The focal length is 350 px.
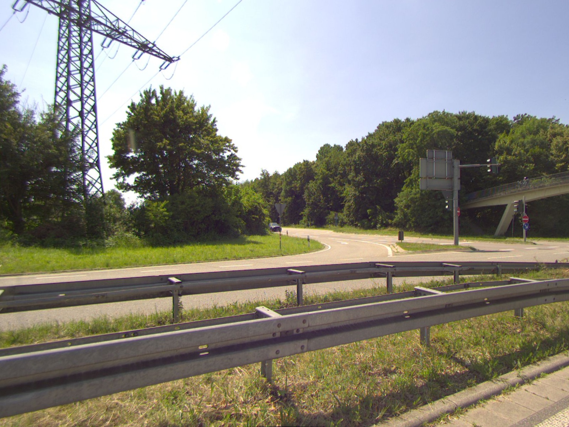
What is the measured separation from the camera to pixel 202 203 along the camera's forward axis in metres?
24.2

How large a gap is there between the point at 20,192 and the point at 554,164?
62.8 metres

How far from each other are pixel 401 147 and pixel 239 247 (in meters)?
41.8

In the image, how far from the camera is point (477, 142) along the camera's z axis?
54766mm

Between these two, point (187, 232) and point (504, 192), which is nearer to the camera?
point (187, 232)

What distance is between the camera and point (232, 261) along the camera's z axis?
15.0 meters

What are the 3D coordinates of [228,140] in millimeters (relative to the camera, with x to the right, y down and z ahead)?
(-4736, -5960, 29657)

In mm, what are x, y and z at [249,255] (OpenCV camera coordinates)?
(-1822, 2081, 17934)

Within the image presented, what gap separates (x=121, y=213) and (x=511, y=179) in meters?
52.5

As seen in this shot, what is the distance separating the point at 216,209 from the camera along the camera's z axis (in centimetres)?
2549

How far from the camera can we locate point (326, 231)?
51.4m

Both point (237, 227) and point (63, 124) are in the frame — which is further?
point (237, 227)

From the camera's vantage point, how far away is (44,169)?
19915mm

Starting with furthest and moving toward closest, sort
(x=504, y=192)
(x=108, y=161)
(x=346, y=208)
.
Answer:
1. (x=346, y=208)
2. (x=504, y=192)
3. (x=108, y=161)

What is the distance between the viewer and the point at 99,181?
2809cm

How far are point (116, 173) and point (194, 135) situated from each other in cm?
757

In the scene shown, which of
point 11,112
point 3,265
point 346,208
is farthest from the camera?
point 346,208

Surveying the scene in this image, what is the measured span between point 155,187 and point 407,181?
4291 cm

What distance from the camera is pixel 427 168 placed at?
77.8ft

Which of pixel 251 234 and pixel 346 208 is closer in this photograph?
pixel 251 234

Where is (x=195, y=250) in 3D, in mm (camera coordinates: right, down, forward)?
(-4753, 1905, 18629)

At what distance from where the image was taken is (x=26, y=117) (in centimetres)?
1950

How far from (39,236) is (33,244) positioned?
6.55 ft
